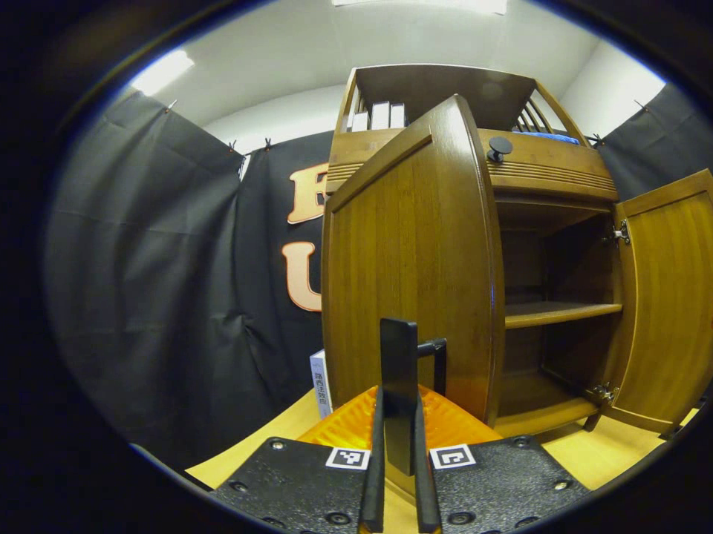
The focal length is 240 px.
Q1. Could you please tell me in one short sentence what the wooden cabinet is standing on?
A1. The wooden cabinet is standing on a light yellowish surface.

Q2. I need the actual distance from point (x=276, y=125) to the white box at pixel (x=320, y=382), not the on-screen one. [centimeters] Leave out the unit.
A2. 153.5

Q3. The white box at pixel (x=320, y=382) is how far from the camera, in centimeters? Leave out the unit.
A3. 53.8

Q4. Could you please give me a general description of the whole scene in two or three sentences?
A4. A wide, round-edged camera view looks past a black gripper toward a brown wooden cabinet with its doors open. Dark curtains hang around the area, with large light-colored letters on the one behind the cabinet. Bright ceiling lights are visible above.

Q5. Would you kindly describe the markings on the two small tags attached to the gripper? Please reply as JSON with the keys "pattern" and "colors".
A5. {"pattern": "square fiducial-style markers", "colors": ["black", "white"]}

